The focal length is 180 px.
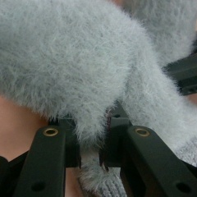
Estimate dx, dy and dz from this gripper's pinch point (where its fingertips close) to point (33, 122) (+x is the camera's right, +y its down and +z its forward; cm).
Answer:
(-5.3, 1.6, 5.2)

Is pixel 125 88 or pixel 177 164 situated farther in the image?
pixel 125 88

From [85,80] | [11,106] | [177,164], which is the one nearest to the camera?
[177,164]

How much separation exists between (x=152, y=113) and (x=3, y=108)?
13.3 centimetres

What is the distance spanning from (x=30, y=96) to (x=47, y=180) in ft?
0.13

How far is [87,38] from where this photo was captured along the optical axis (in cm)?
7.8

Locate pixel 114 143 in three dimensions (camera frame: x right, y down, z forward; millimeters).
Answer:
(7, 20, 81)

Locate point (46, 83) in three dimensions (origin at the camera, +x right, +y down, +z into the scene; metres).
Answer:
(-0.022, -0.006, 0.074)

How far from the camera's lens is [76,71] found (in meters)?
0.08

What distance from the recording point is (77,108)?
77 millimetres

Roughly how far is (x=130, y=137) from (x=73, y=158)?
0.091ft

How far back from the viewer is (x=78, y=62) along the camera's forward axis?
0.249 feet

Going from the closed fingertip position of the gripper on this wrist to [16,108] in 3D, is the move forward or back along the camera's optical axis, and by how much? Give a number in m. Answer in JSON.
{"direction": "forward", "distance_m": 0.049}

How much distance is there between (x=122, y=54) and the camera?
0.09m

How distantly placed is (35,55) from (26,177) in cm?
4.6

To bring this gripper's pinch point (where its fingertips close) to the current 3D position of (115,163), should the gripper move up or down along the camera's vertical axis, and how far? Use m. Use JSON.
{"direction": "down", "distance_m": 0.023}

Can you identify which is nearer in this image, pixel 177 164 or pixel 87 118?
pixel 177 164

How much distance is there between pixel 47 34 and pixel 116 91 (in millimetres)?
40

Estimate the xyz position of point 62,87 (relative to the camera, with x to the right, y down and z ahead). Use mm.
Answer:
(-15, -5, 75)

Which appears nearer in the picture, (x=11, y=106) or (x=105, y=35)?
(x=105, y=35)

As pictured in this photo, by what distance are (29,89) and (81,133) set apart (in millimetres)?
30

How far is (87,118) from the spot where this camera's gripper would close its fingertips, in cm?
3.5

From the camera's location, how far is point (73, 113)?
0.08 m

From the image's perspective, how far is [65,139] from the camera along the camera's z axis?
66 mm

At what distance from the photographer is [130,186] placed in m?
0.07

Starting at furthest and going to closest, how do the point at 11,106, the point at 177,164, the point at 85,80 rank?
1. the point at 11,106
2. the point at 85,80
3. the point at 177,164

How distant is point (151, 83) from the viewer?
0.09 m
